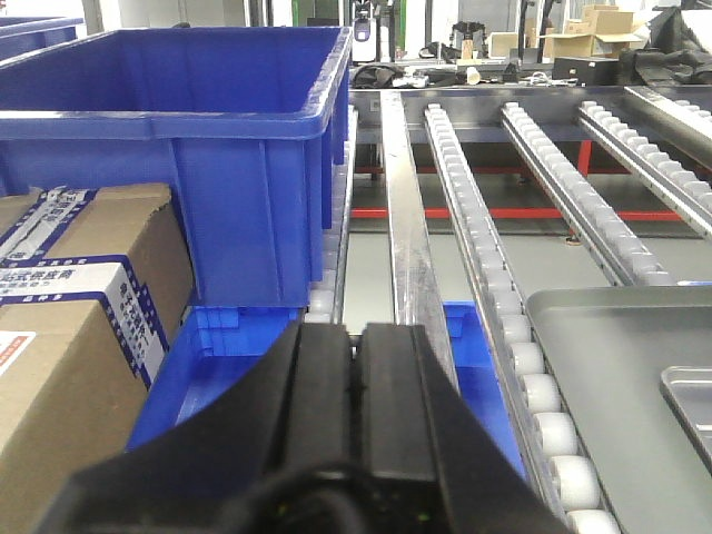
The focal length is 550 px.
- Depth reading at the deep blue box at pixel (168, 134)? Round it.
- 37 cm
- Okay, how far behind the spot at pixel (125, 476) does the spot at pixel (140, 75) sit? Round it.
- 73 cm
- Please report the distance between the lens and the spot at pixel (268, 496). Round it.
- 6 cm
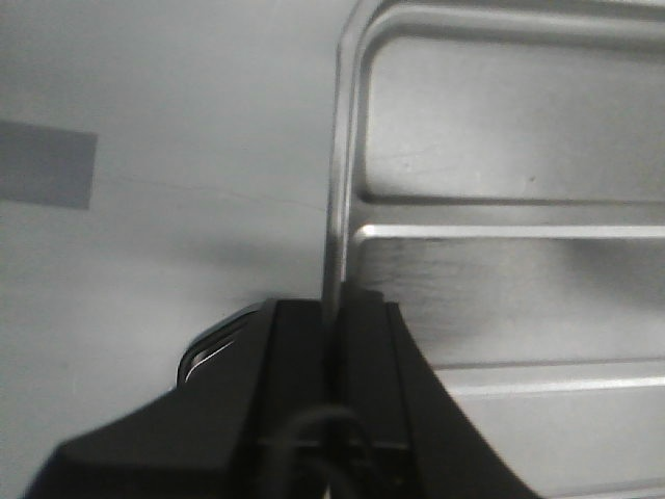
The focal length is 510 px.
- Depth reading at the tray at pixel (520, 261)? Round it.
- 15 cm
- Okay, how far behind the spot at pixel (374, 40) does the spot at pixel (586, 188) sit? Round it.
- 2 cm
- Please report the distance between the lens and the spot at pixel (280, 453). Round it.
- 7 cm
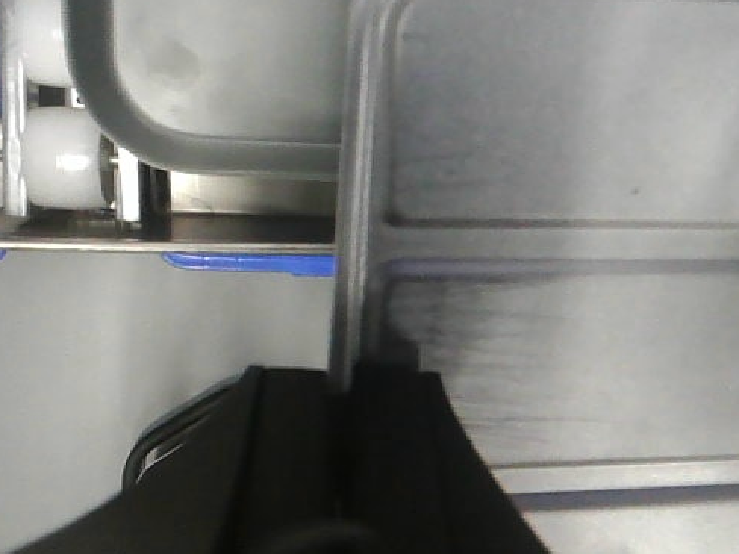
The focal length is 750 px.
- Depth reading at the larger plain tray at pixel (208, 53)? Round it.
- 23 cm
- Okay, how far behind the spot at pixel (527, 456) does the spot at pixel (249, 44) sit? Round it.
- 8 cm
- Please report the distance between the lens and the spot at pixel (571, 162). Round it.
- 14 cm
